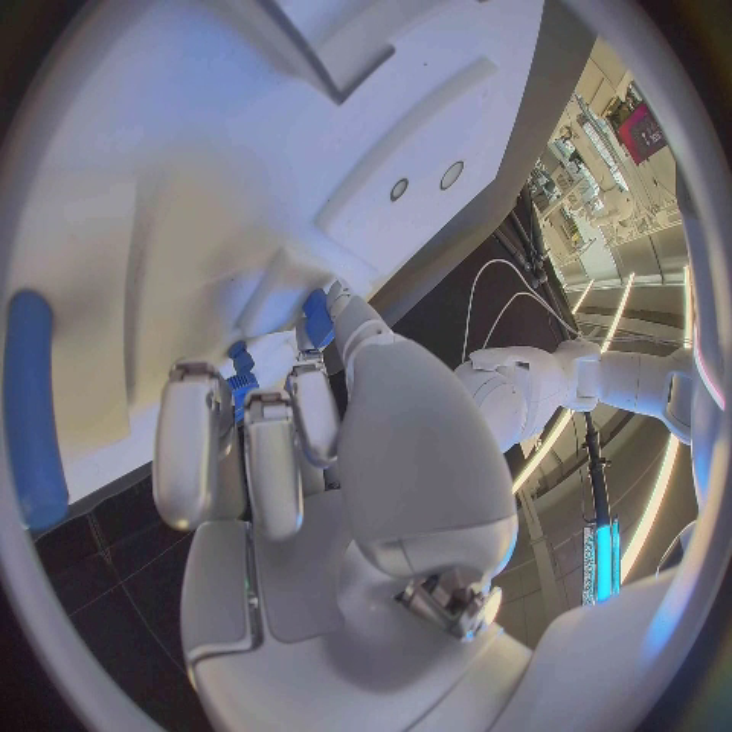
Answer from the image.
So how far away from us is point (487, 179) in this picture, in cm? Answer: roughly 15.4 cm
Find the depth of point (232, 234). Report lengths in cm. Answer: roughly 6.1 cm
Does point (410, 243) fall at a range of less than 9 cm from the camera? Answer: no
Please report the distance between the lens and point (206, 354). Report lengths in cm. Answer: roughly 10.4 cm
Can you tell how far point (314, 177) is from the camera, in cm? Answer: roughly 6.7 cm
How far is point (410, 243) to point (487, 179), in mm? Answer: roughly 107 mm
